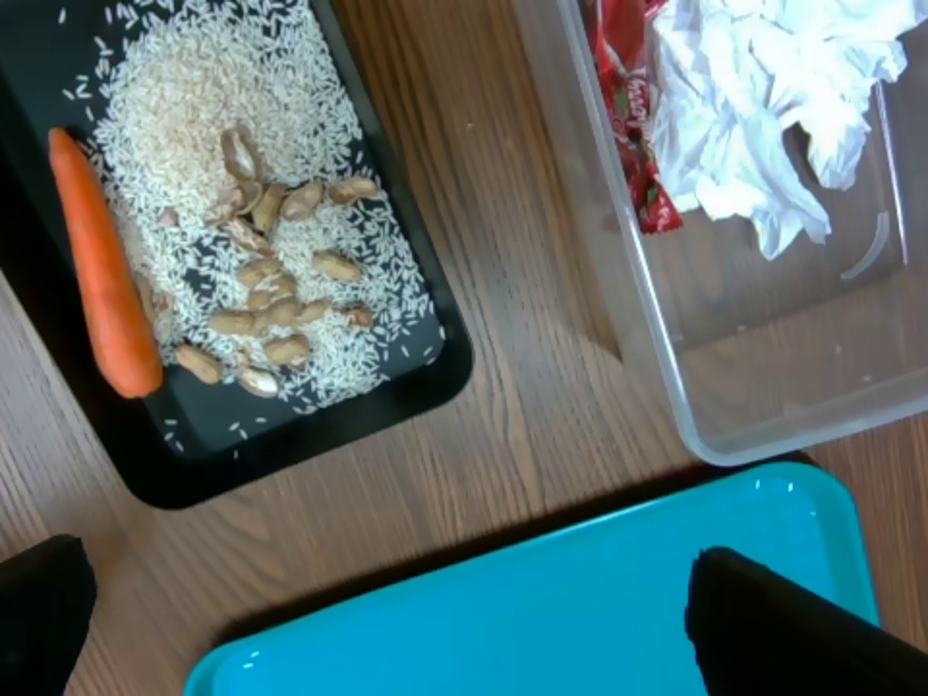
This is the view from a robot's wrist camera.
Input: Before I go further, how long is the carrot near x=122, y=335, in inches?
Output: 5.3 inches, roughly.
